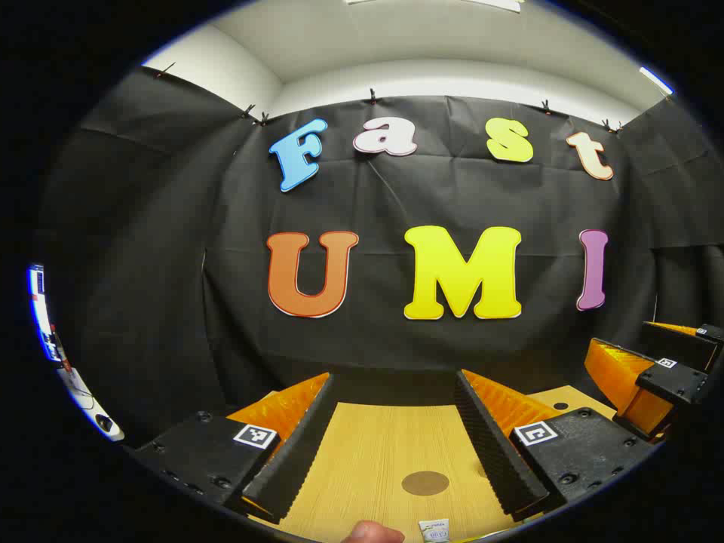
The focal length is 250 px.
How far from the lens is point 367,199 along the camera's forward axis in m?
0.683

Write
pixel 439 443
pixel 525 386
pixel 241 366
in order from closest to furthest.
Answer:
pixel 439 443 → pixel 525 386 → pixel 241 366

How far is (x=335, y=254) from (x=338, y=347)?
290mm

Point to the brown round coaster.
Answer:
(425, 483)

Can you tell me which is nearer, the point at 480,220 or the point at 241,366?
the point at 480,220

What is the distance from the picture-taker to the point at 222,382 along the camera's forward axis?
2.107 ft

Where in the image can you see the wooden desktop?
(370,452)

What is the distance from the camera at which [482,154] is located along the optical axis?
0.618 metres

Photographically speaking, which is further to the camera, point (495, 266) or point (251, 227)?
point (251, 227)

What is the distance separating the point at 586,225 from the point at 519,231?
287mm

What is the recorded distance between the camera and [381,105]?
729mm

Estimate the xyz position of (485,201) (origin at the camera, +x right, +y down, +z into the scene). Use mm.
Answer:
(345, -232, 598)

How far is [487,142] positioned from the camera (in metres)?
0.610

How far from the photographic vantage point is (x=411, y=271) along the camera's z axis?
622 mm

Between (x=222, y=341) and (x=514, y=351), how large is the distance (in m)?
0.897

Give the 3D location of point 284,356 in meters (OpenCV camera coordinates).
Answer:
(-0.239, 0.281, 0.655)

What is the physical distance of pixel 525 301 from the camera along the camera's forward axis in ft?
1.804

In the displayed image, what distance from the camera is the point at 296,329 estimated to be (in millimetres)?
657

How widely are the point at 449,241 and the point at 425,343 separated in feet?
1.032
